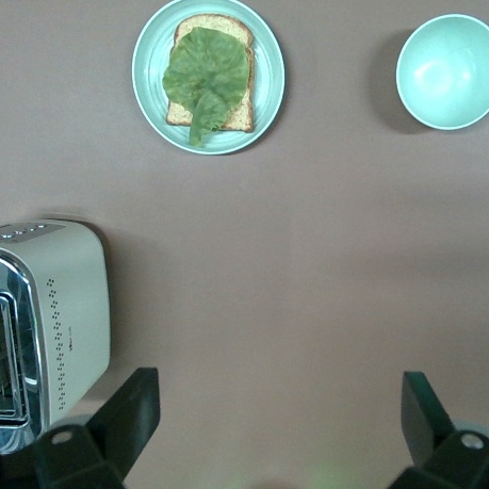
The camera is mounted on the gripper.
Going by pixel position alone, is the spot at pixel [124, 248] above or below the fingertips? above
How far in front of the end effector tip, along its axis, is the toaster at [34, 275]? around 282 mm
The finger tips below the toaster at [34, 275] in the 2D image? yes
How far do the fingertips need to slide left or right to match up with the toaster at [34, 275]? 287 mm left
